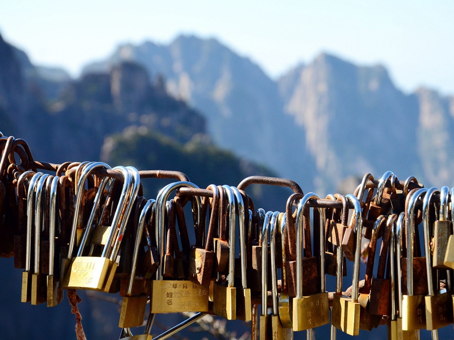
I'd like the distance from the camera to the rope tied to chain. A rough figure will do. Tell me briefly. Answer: The camera is 77 centimeters from the rope tied to chain.
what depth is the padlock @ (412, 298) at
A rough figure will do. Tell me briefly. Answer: Roughly 69 centimeters.
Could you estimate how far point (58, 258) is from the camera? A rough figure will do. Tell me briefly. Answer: Estimated at 74 centimeters.
